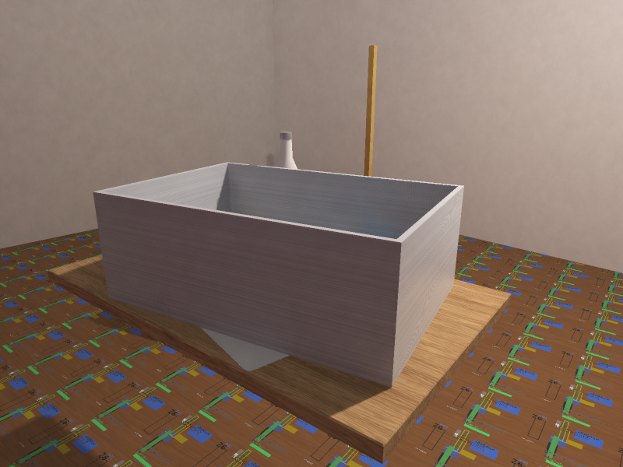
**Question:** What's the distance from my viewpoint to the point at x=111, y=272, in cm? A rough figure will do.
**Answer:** ~90 cm

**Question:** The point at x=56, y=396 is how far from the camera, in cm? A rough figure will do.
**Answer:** ~196 cm

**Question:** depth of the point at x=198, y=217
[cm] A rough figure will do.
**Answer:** ~75 cm

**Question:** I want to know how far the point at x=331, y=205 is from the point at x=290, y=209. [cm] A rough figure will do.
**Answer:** ~11 cm

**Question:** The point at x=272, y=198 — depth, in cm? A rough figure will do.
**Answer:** ~115 cm

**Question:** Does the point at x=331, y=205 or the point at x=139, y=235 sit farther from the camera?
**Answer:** The point at x=331, y=205

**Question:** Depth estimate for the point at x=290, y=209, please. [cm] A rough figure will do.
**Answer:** ~113 cm

